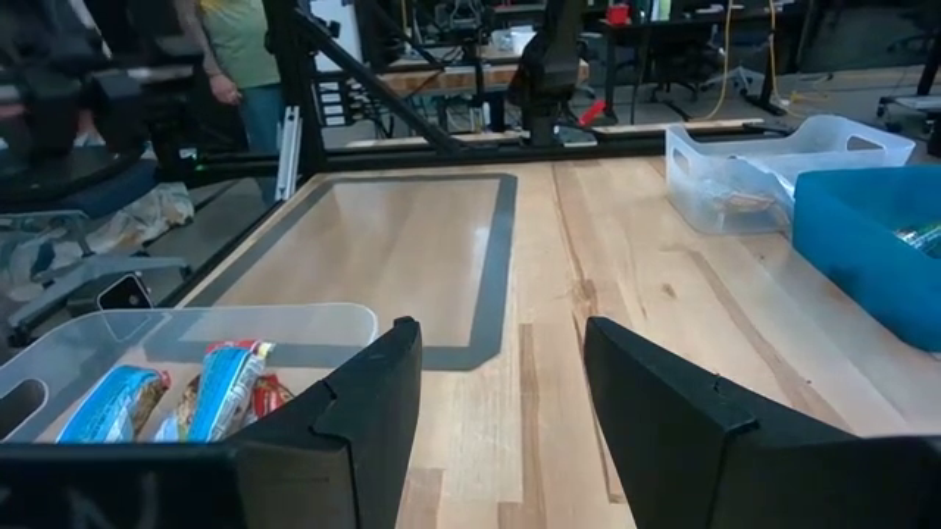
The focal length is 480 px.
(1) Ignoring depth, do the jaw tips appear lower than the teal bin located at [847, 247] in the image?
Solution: Yes.
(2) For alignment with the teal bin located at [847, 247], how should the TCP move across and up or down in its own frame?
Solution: Go 285 mm to the right and 62 mm down.
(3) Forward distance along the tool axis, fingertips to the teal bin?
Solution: 254 mm.
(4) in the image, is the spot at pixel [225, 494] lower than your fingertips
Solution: Yes.
